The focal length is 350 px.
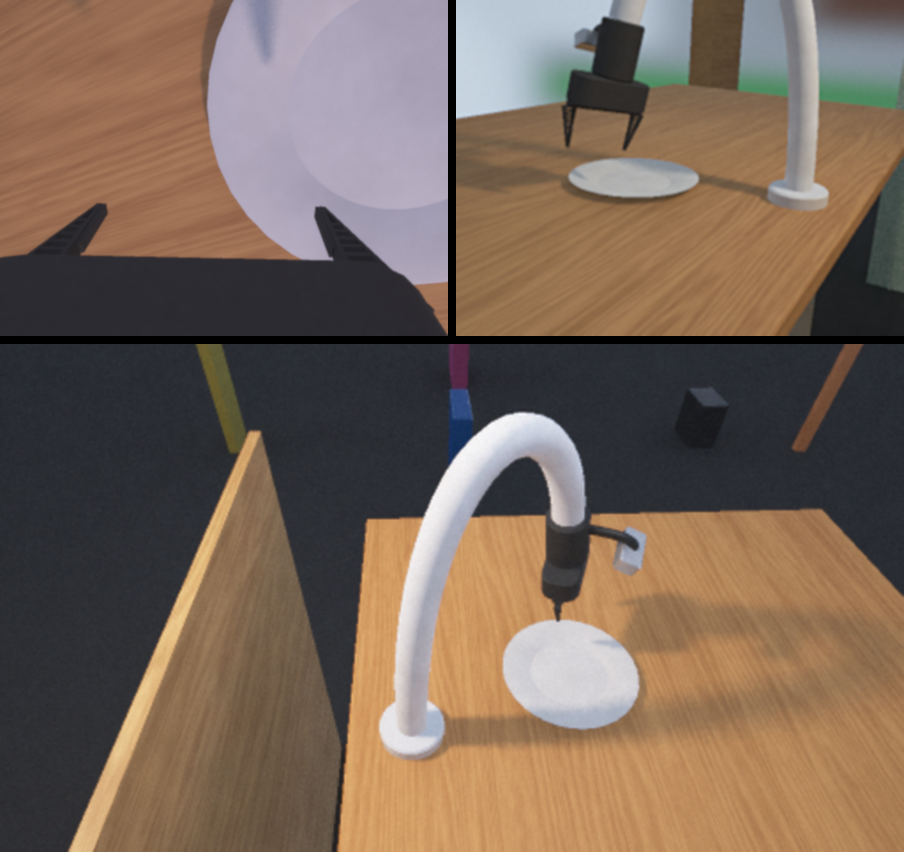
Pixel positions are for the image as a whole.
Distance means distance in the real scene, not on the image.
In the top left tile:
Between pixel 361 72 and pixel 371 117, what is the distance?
0.03m

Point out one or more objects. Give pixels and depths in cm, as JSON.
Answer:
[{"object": "plate", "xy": [338, 123], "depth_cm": 19.6}]

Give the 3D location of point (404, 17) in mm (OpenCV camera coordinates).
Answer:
(90, -74, 174)

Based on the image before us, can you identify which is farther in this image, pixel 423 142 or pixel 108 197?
pixel 108 197

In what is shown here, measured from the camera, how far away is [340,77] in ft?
0.62

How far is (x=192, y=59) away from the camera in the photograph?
206 millimetres

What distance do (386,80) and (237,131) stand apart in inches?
3.28

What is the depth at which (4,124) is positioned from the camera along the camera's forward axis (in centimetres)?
24.7

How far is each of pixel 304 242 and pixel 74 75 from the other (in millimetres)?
179

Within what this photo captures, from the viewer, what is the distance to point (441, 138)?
0.616 ft

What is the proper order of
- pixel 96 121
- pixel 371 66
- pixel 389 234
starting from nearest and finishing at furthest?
pixel 371 66 → pixel 389 234 → pixel 96 121

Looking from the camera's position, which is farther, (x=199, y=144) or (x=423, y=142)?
(x=199, y=144)

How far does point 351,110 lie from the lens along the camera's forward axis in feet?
0.63

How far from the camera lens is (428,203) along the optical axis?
0.20 metres

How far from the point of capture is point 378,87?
0.611ft

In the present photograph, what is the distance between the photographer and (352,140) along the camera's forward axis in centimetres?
19.8

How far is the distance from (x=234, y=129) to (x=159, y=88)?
5.4 cm

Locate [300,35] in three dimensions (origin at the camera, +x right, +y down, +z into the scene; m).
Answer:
(0.040, -0.069, 0.184)
